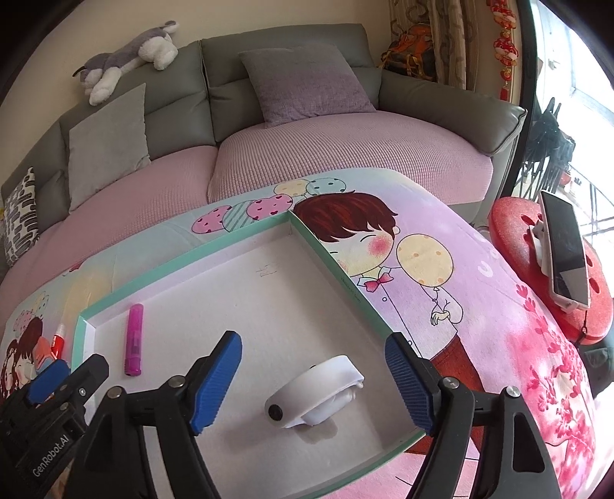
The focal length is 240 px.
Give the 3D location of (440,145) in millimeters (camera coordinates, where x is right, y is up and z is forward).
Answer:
(337, 329, 486)

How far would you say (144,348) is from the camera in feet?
0.58

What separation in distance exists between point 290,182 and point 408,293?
0.25 metres

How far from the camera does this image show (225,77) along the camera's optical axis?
659mm

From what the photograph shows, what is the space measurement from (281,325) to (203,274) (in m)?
0.11

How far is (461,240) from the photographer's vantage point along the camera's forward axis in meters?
0.22

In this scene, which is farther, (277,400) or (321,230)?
(321,230)

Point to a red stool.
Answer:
[537, 261]

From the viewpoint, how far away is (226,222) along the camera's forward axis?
0.29m

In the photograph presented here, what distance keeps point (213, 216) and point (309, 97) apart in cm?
59.7

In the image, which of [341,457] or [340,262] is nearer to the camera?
[341,457]

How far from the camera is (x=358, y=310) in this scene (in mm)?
177

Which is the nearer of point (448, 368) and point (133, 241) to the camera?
point (448, 368)

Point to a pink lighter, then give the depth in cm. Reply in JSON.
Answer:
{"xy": [134, 340], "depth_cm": 17.4}

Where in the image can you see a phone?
(567, 253)

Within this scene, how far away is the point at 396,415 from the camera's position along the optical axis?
0.13 metres

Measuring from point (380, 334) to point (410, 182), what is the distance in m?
0.28

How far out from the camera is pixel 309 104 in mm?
631

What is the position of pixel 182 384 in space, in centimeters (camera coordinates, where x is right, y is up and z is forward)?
(-4.6, -4.0, 6.8)

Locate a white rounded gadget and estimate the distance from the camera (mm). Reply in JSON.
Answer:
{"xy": [316, 391], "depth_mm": 109}

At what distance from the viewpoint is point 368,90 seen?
782 mm
